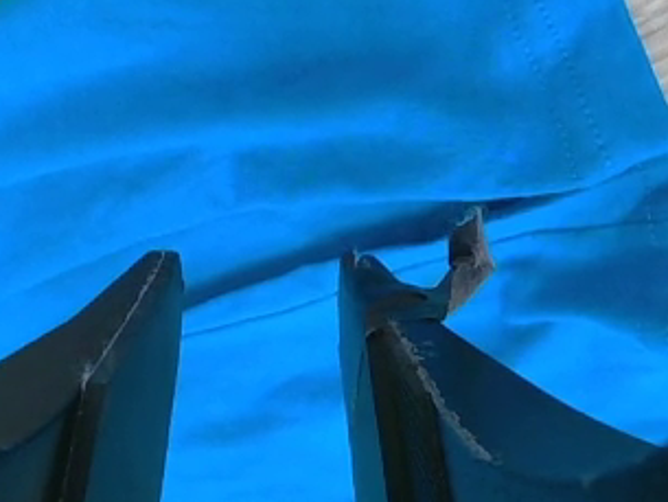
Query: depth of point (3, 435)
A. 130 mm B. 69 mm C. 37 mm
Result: B
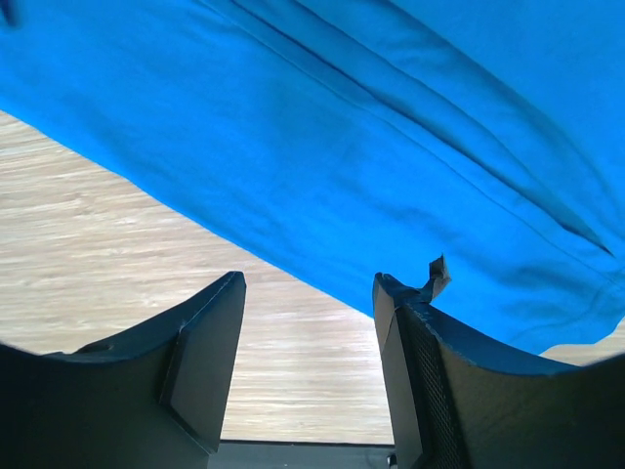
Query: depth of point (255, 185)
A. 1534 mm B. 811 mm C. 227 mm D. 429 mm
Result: C
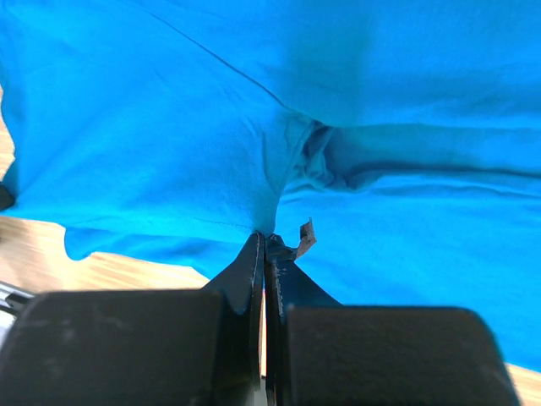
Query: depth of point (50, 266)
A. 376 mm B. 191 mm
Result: A
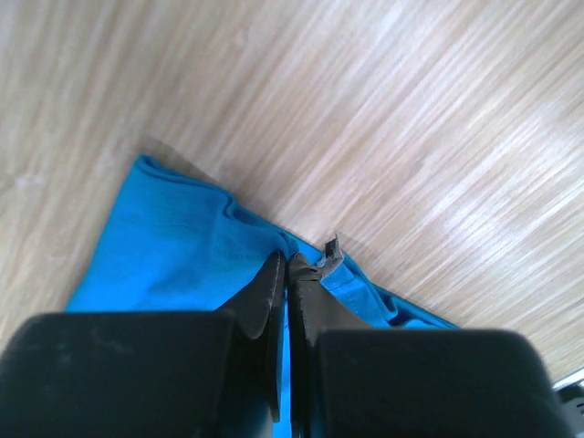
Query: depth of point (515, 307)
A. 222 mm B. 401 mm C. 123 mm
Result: A
